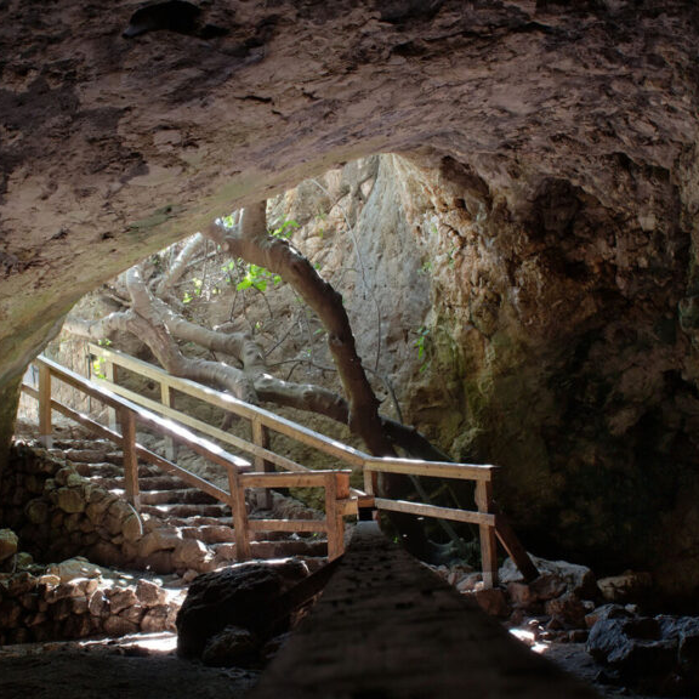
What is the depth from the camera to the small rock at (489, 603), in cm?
516.4
